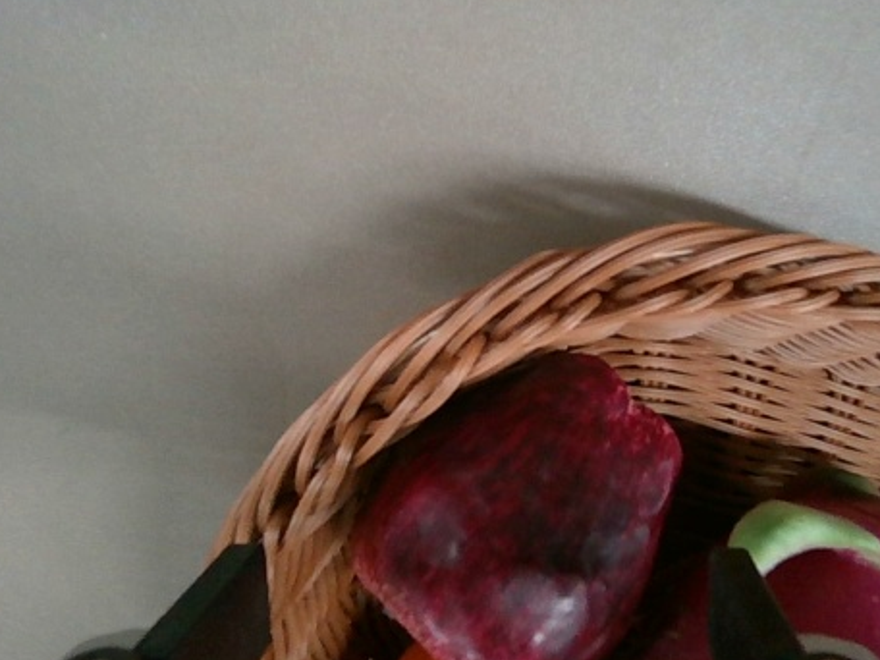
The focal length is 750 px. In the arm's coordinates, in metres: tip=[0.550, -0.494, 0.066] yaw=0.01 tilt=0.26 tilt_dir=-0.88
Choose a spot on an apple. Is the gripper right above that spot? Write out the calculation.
Apple: pixel (518, 523)
Where the gripper would land: (488, 590)
Offset right in the image ≈ 0.007 m
Offset up in the image ≈ 0.018 m
Image right, in the arm's axes = (cos(yaw), sin(yaw)) = (cos(0.01), sin(0.01)) = (1.000, 0.010)
Image up, in the arm's axes = (-sin(yaw), cos(yaw)) = (-0.010, 1.000)
Move = offset right * image right + offset up * image up = 0.007 * (1.000, 0.010) + 0.018 * (-0.010, 1.000) = (0.007, 0.018) m
Goal = tip + move = (0.550, -0.494) + (0.007, 0.018) = (0.557, -0.476) m
Distance to move = sqrt(0.007^2 + 0.018^2) = 0.019 m
Lined up (within 0.02 m)? 0.019 < 0.02, so yes
